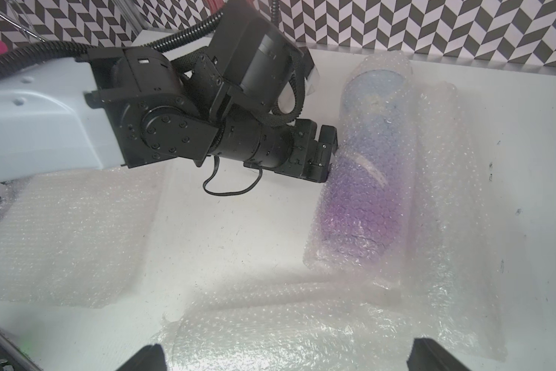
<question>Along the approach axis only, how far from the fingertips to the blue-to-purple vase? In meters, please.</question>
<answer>0.216 metres</answer>
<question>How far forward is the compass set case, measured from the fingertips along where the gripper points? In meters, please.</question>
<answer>not in frame</answer>
